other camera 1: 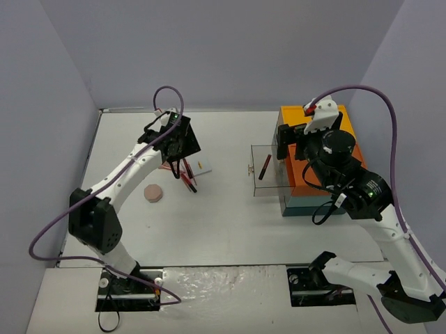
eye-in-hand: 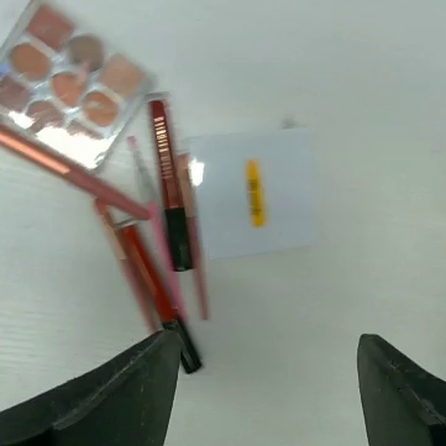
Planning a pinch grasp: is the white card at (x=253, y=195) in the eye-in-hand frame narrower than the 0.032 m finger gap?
No.
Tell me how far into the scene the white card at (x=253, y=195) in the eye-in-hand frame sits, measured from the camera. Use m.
0.298
